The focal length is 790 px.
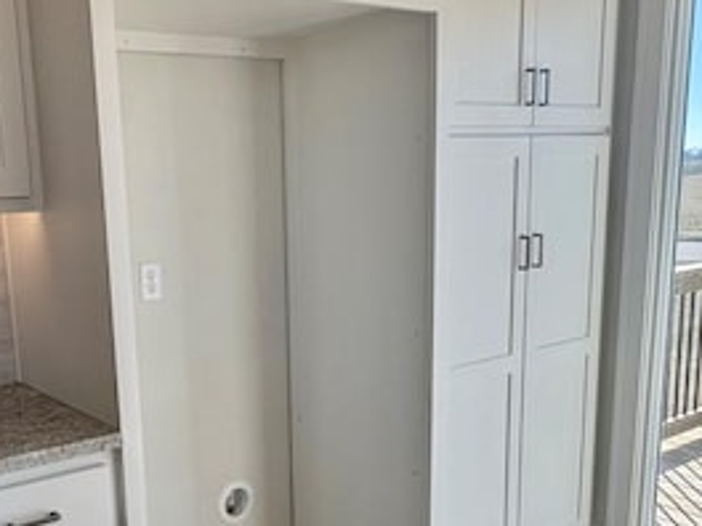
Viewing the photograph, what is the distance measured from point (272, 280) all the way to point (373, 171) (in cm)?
52

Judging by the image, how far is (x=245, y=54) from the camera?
251 centimetres

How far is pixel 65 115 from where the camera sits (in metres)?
1.70

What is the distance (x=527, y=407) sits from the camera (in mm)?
2773

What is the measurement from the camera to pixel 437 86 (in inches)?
88.0

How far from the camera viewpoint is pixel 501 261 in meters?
2.61

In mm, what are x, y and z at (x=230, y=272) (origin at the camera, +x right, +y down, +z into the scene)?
(-402, 34, 2560)

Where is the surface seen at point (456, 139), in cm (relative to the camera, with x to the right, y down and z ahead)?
(27, -34, 244)

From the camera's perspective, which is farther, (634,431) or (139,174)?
(634,431)

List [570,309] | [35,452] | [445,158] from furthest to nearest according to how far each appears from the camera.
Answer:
1. [570,309]
2. [445,158]
3. [35,452]

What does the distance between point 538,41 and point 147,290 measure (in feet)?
4.61

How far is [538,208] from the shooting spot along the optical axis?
8.92ft

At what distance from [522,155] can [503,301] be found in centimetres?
45

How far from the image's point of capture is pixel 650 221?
114 inches

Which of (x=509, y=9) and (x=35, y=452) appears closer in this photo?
(x=35, y=452)

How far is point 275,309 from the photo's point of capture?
2701mm

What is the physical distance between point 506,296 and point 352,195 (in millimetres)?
587

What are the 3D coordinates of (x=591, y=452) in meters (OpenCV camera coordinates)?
(0.84, 0.70, 3.05)

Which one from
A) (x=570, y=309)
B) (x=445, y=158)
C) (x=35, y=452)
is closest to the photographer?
(x=35, y=452)

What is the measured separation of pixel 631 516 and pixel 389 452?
1.07m

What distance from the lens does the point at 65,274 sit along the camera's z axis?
5.78 feet

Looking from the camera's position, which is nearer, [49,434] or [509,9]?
[49,434]

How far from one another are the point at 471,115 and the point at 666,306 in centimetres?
103
